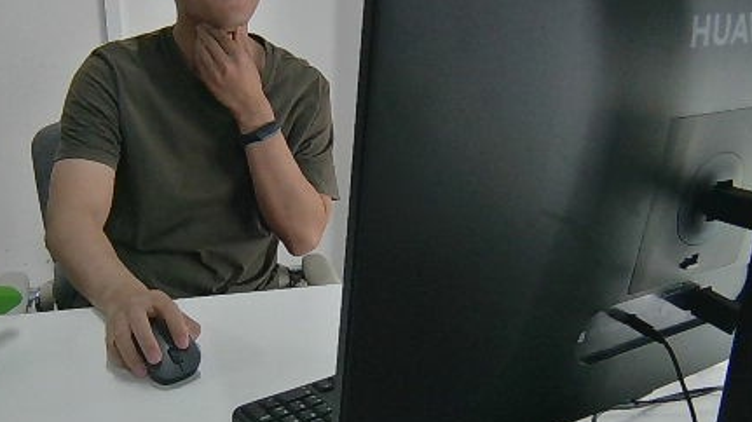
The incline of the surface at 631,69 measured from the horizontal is 89°.
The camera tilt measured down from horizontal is 19°.
